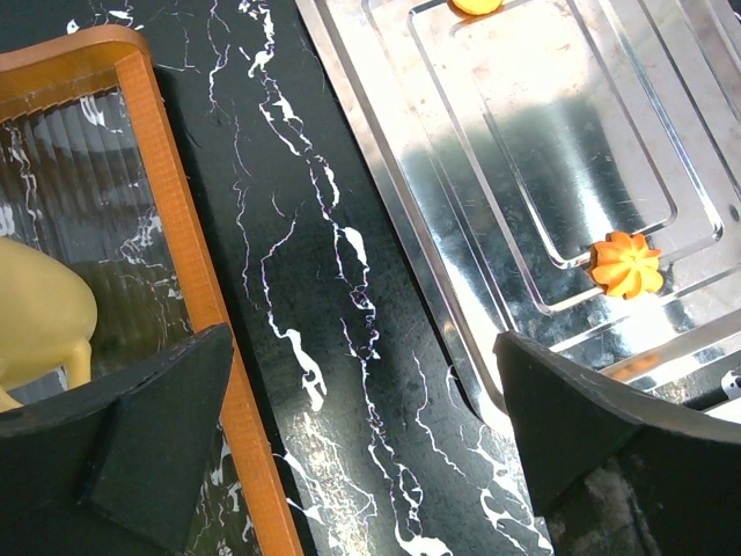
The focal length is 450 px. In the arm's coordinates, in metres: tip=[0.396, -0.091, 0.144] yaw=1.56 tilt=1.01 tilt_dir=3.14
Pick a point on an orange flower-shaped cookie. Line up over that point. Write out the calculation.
Orange flower-shaped cookie: pixel (626, 266)
Where the gripper would land: (367, 343)
Offset right in the image ≈ 0.155 m
Offset up in the image ≈ 0.048 m
Image right, in the arm's axes = (cos(yaw), sin(yaw)) = (cos(1.56), sin(1.56)) = (0.011, 1.000)
Image up, in the arm's axes = (-sin(yaw), cos(yaw)) = (-1.000, 0.011)
Move = offset right * image right + offset up * image up = 0.155 * (0.011, 1.000) + 0.048 * (-1.000, 0.011) = (-0.046, 0.156) m
New position = tip + move = (0.396, -0.091) + (-0.046, 0.156) = (0.350, 0.065) m
Length of the move = sqrt((-0.046)^2 + 0.156^2) = 0.163 m
Lined up already (within 0.02 m)? 0.163 >= 0.02, so no
